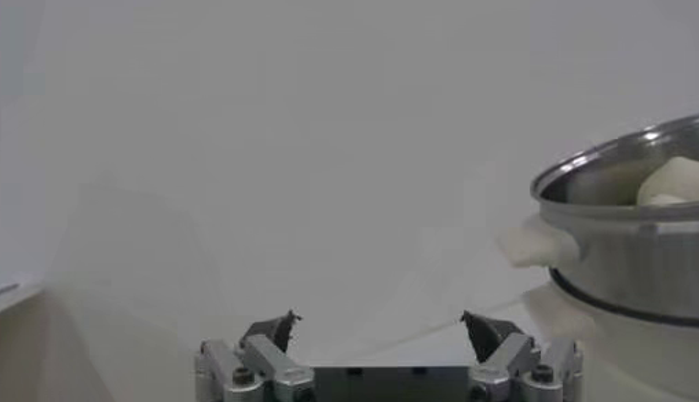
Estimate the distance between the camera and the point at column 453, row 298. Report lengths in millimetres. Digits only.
666

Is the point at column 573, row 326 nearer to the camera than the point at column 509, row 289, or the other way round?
point at column 573, row 326

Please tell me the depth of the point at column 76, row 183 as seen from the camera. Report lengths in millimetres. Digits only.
605

